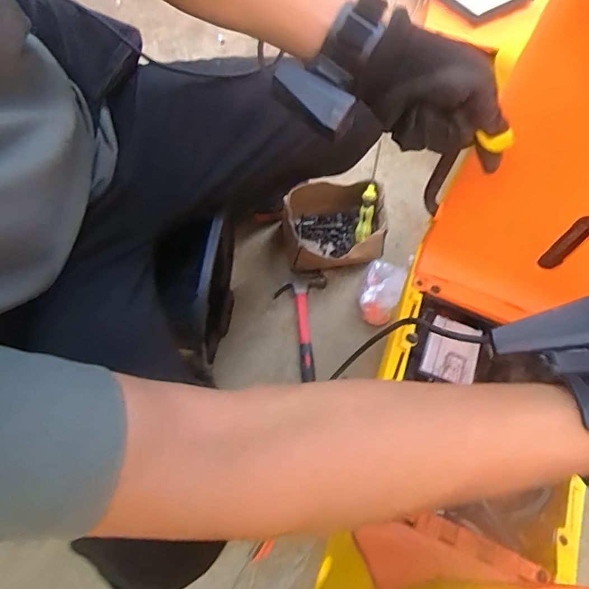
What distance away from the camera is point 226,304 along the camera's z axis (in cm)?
80.5

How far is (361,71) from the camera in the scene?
1.102 ft

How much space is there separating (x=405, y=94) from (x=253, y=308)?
57.0 centimetres

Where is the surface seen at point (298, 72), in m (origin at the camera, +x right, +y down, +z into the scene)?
(0.003, -0.173, 0.340)

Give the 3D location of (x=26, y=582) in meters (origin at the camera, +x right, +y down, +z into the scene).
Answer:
(-0.402, 0.430, 0.650)

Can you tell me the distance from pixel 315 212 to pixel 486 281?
42.2 cm

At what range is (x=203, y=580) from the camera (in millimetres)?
642

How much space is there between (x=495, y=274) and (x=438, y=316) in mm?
96

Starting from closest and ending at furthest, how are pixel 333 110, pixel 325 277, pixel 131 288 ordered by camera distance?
1. pixel 333 110
2. pixel 131 288
3. pixel 325 277

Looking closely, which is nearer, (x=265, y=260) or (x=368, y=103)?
(x=368, y=103)

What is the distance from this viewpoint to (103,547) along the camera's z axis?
0.996 ft

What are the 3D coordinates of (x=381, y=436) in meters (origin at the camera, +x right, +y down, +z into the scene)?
(0.044, 0.071, 0.217)

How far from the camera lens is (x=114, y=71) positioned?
46.3 centimetres

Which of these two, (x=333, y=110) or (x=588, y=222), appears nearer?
(x=333, y=110)

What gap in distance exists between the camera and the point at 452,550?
0.44m

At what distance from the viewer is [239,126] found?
0.48 metres

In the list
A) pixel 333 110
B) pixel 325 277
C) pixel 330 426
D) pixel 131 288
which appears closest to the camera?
pixel 330 426

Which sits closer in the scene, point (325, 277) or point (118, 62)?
point (118, 62)

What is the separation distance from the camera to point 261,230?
92.0 cm

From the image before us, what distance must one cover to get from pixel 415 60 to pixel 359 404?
0.25 meters

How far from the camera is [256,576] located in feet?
2.20

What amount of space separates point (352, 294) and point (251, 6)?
0.60 m

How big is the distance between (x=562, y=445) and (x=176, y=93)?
1.570 feet
